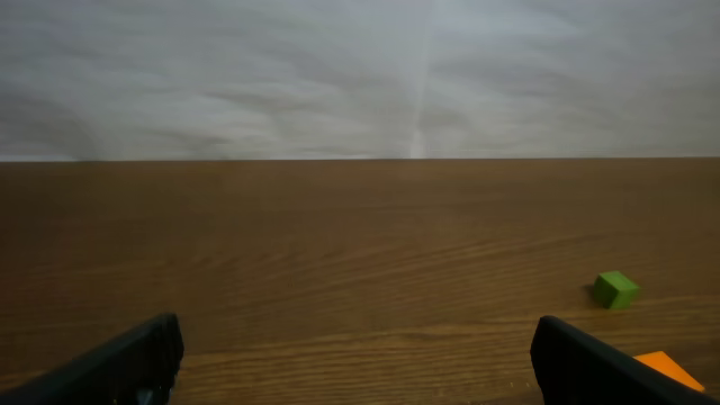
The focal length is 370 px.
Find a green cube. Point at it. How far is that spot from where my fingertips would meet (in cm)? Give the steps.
Where the fingertips would meet: pixel (352, 338), depth ≈ 9.6 cm
Green cube: pixel (615, 290), depth ≈ 36.1 cm
Ahead = object depth − fingertip depth = 36.1 − 9.6 = 26.5 cm
Right of the fingertips ≈ 26.4 cm
Down from the fingertips ≈ 5.2 cm
Straight-line distance = √(ahead² + right² + down²) = √(26.5² + 26.4² + 5.2²) = 37.8 cm
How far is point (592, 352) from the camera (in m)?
0.07
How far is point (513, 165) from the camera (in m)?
0.70
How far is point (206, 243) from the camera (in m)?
0.41
